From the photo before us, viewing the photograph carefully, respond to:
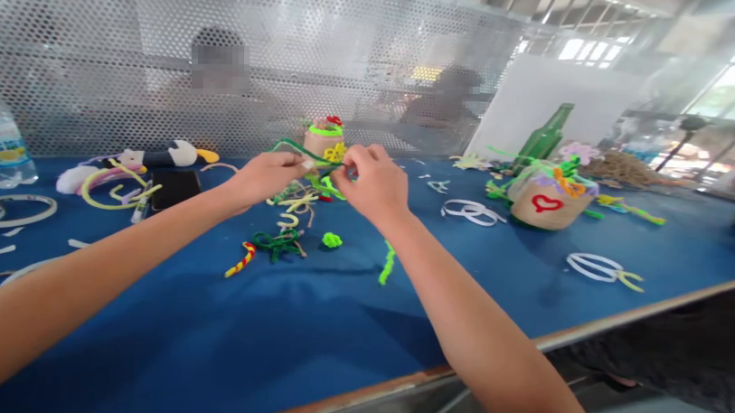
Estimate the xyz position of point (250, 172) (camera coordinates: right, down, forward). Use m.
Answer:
(-0.110, -0.042, 0.254)

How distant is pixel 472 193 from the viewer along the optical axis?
71.6 centimetres

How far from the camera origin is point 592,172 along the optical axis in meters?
1.113

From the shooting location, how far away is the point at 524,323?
1.201 feet

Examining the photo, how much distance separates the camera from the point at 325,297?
1.055 ft

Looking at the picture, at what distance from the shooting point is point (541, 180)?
1.847 feet

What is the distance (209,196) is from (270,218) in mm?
208

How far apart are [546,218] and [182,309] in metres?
0.574

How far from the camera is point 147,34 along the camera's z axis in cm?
304.9

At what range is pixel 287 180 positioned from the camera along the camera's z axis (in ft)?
0.924

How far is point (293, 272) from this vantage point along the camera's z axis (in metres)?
0.340

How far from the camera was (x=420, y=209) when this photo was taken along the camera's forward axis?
0.570 m

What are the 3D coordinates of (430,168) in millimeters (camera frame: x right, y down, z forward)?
(177, -148, 862)

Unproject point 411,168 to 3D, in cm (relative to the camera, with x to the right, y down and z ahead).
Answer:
(11.8, -14.2, 82.4)

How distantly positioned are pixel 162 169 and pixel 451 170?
747 millimetres
